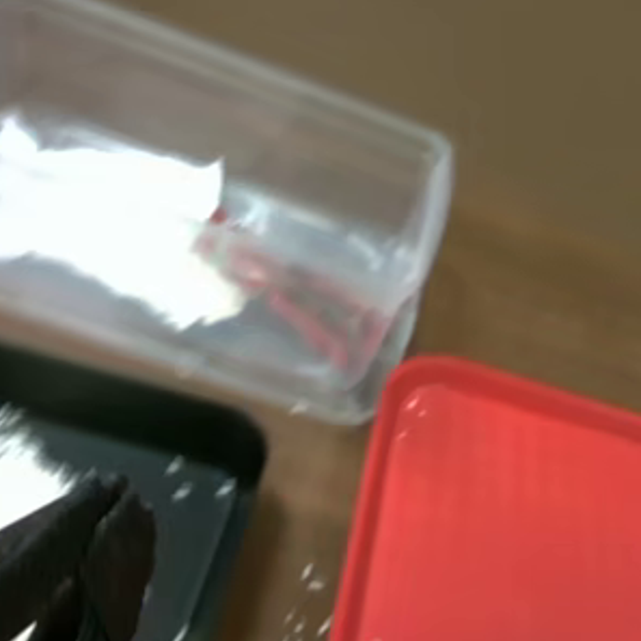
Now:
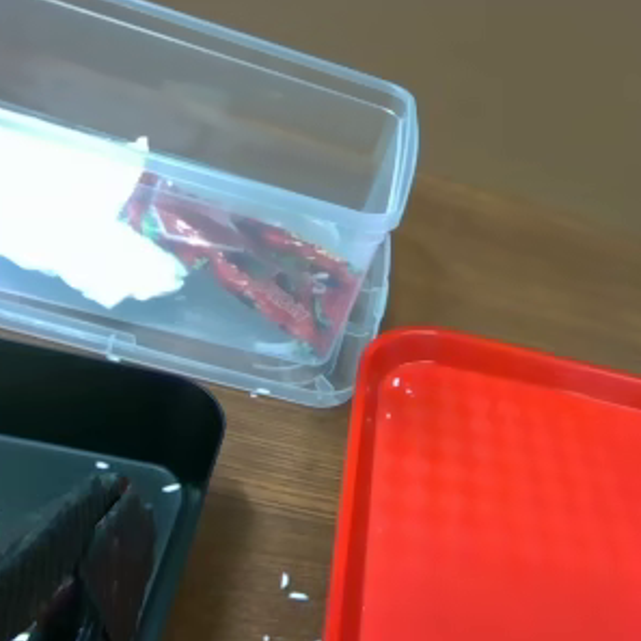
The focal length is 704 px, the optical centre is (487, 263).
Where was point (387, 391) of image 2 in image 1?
[404, 413]
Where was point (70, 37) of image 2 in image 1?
[157, 78]
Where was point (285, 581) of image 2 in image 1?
[307, 573]
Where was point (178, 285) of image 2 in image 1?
[237, 312]
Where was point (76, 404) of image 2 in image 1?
[156, 420]
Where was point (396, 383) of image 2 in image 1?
[412, 405]
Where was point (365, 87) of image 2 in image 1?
[405, 135]
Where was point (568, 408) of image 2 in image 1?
[561, 436]
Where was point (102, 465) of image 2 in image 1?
[174, 466]
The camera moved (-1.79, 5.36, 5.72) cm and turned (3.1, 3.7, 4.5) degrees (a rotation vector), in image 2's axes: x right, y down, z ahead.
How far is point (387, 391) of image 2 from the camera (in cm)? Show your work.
Match in image 1: (404, 413)
Lens distortion: small
Corrected for the turn = (404, 413) rotated by (-3.1, -3.7, -4.5) degrees = (370, 463)
Disparity in y = 463 − 391 = 72 px
Pixels from centre = 463 − 263 = 200 px
Depth = (focal length × move down − pixels from centre × move ahead) / disparity = (704 × 5.36 − 200 × 5.72) / 72 = (3773.44 − 1144) / 72 = 2629.44 / 72 = 36.5 cm
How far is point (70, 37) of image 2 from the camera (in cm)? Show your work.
Match in image 1: (157, 78)
Lens distortion: small
Corrected for the turn = (157, 78) rotated by (-3.1, -3.7, -4.5) degrees = (92, 141)
Disparity in y = 141 − 37 = 104 px
Pixels from centre = 141 − 263 = -122 px
Depth = (focal length × move down − pixels from centre × move ahead) / disparity = (704 × 5.36 − (-122) × 5.72) / 104 = (3773.44 − (-697.84)) / 104 = 4471.28 / 104 = 43.0 cm
